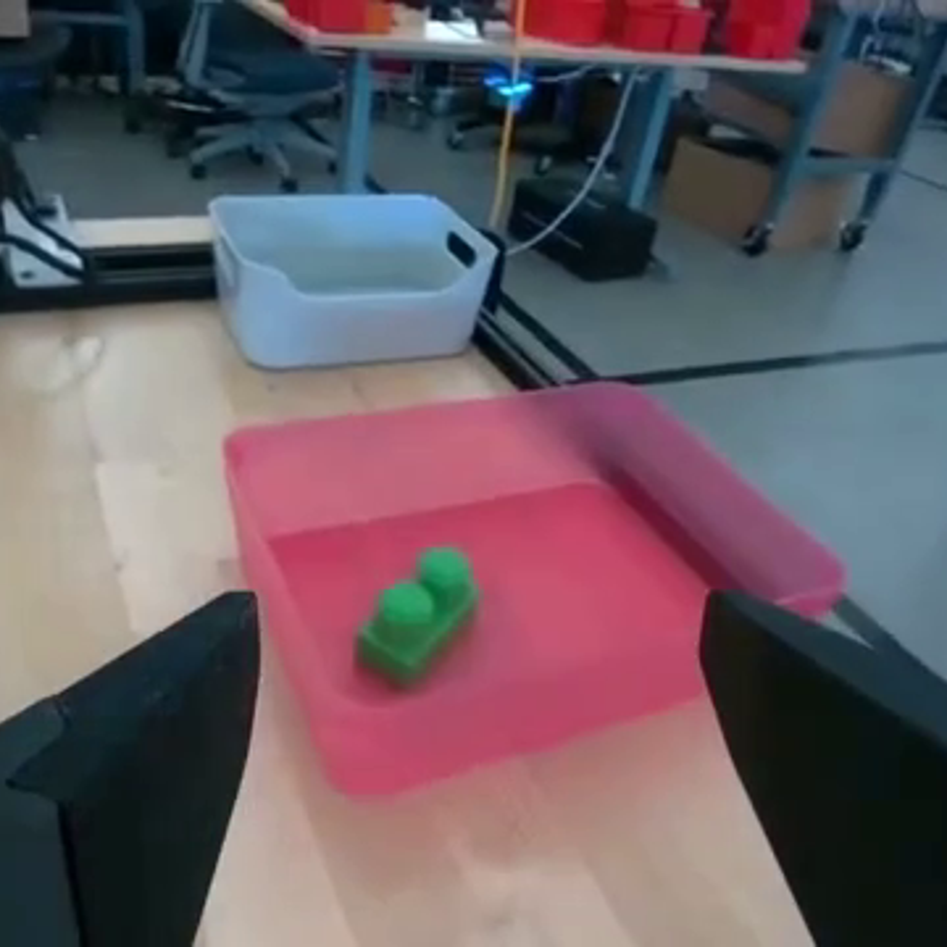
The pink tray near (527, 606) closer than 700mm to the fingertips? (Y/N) Y
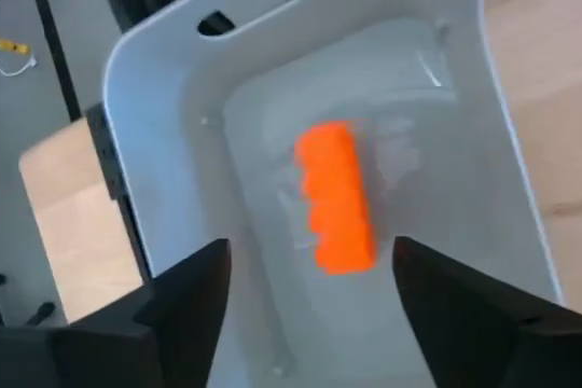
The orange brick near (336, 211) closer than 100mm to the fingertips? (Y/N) Y
